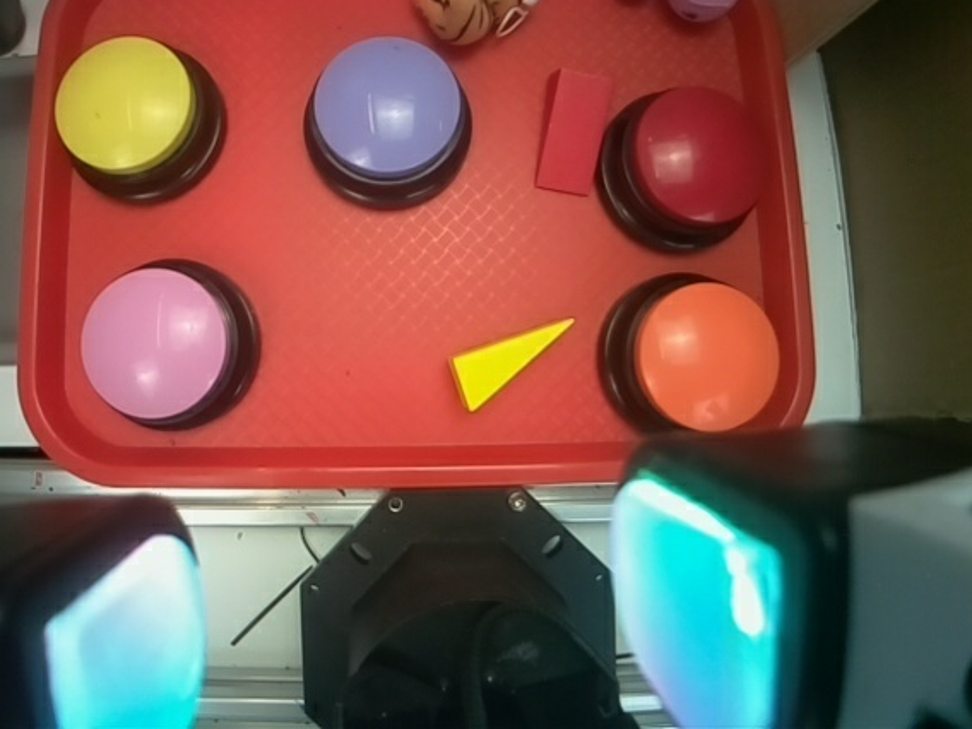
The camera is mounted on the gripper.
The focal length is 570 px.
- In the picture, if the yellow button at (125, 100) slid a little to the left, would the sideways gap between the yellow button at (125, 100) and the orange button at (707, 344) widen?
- yes
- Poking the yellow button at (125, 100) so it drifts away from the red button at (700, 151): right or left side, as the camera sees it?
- right
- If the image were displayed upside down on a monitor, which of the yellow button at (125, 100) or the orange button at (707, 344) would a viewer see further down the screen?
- the yellow button
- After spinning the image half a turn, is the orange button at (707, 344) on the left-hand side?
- yes
